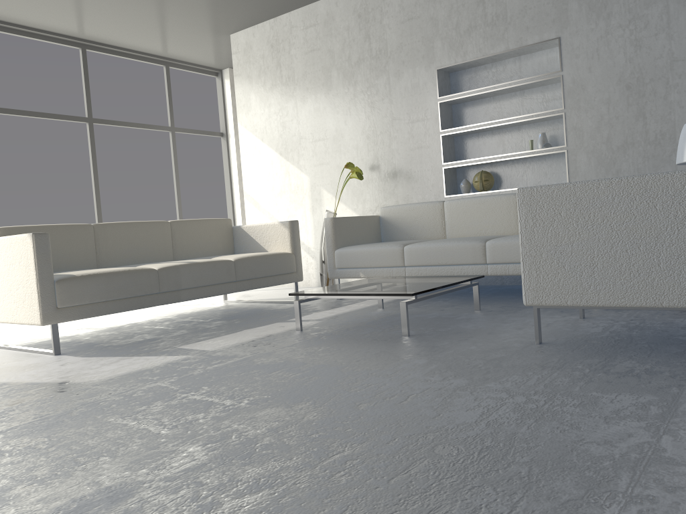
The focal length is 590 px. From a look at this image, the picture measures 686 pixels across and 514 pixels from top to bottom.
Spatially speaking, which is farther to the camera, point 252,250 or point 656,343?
point 252,250

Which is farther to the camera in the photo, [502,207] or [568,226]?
[502,207]

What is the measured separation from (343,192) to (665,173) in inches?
136

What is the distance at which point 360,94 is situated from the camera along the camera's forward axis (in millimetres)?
4982

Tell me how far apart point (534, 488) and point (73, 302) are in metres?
2.47

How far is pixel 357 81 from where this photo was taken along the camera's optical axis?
16.4 ft

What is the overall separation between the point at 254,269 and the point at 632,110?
261 centimetres

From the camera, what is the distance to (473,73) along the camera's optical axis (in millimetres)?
4590

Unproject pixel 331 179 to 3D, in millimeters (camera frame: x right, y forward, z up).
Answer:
(-103, 5236, 682)

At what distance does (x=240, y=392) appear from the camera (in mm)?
1886

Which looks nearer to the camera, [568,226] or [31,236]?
[568,226]

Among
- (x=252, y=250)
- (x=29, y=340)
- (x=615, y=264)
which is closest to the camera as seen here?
(x=615, y=264)

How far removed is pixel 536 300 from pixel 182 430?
52.0 inches

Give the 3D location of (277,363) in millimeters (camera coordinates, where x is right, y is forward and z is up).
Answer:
(-249, 2268, -408)

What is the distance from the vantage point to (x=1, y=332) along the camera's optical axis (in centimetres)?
385

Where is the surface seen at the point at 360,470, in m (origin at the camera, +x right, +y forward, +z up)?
(0.04, 1.20, -0.43)

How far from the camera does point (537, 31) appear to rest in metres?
4.07

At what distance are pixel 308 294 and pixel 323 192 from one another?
2.47 meters

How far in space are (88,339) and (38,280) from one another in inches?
23.8

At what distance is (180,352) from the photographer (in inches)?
105

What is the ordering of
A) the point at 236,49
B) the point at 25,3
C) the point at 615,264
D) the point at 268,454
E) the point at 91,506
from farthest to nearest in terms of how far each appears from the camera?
the point at 236,49, the point at 25,3, the point at 615,264, the point at 268,454, the point at 91,506

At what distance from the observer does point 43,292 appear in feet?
9.16

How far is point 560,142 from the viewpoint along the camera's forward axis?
13.9 feet
